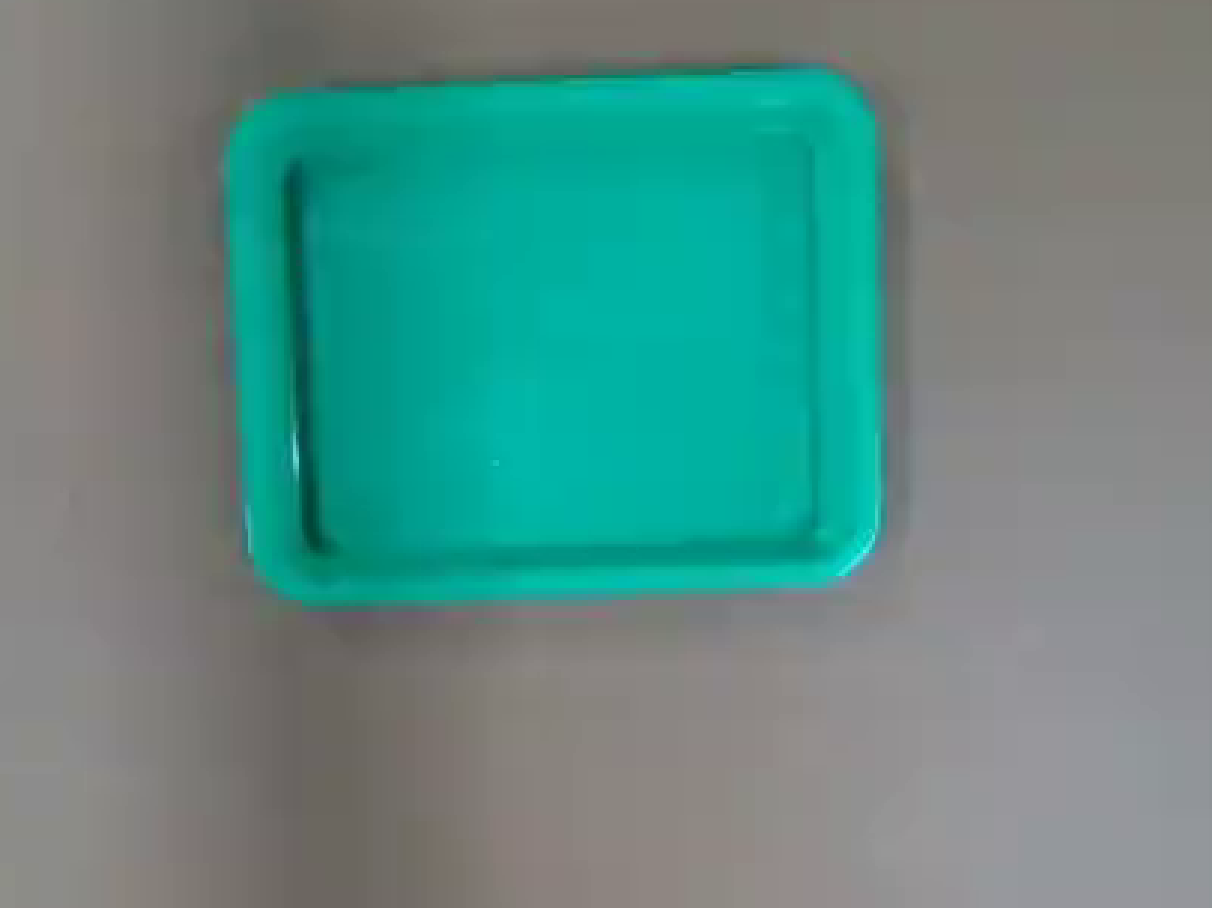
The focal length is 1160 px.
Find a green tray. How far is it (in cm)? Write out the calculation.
Location: (553, 333)
Endpoints: (237, 353), (885, 324)
Size in the image = sqrt((885 - 237)^2 + (353 - 324)^2) = 649 px
Actual size: about 33.7 cm
Distance from the camera = focal length * actual size / size in the image = 1160 * 33.7 / 649 = 60.2 cm
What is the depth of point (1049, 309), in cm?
61.3
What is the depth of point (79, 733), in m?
0.652
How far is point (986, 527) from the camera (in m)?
0.626
